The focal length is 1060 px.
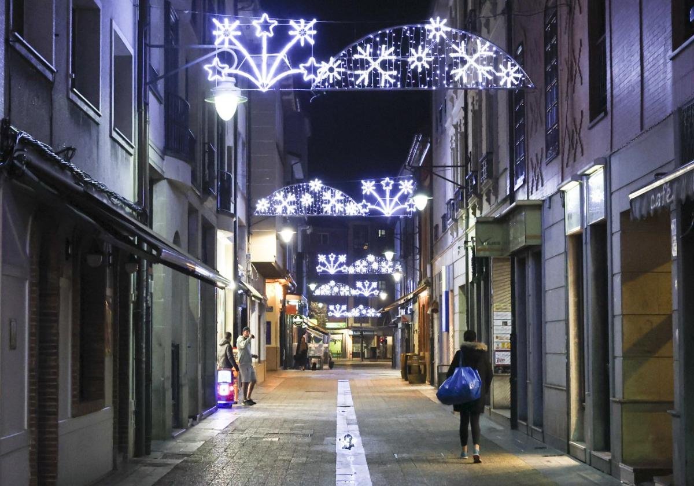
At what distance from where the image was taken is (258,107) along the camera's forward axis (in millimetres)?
41875

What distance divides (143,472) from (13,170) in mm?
5728

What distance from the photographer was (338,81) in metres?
15.2

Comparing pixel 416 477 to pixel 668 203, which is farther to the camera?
pixel 416 477

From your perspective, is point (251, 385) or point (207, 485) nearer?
point (207, 485)

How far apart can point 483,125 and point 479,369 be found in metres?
10.4

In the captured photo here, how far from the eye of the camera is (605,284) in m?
13.8

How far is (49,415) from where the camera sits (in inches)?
415

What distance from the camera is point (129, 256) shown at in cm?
1396

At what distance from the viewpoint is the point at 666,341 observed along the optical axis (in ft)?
40.3

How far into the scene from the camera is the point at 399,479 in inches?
484

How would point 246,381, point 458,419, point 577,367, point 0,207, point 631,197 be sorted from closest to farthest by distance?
point 0,207 → point 631,197 → point 577,367 → point 458,419 → point 246,381

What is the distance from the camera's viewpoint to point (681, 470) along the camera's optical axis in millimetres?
10188

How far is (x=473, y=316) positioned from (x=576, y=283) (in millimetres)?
9940

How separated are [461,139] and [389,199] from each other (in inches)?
99.4

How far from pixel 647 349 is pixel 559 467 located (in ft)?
7.09

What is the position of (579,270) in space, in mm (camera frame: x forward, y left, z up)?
(15117, -3314, -392)

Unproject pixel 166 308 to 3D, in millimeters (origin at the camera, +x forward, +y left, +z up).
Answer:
(17203, 2935, -1066)

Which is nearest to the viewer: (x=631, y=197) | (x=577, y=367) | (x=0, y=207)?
(x=0, y=207)

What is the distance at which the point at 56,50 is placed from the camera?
10734 mm

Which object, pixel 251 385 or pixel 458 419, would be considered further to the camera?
pixel 251 385

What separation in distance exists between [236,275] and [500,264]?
9.12m

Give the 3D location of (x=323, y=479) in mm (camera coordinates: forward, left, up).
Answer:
(12273, 271, -2744)
